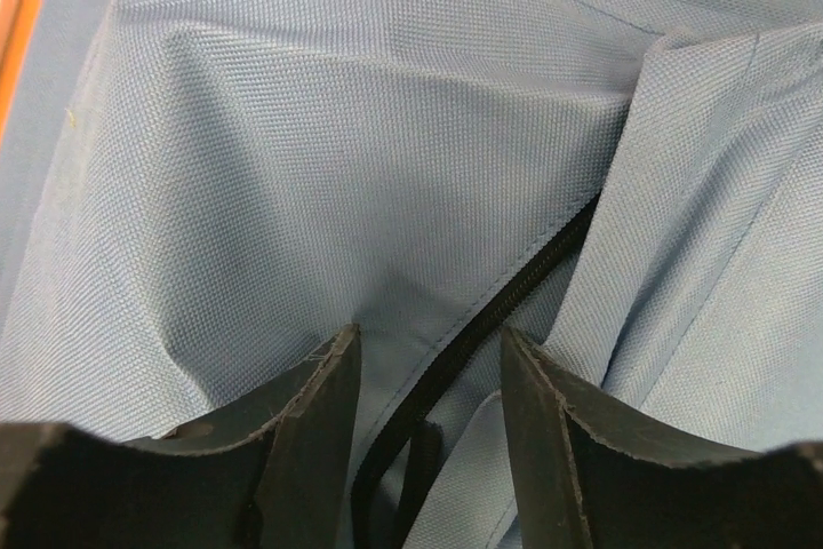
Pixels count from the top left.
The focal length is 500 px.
Sideways, where's the black zipper located at (438, 378) compared to the fingertips in mm? Tell me briefly. -> Should be 2 mm to the right.
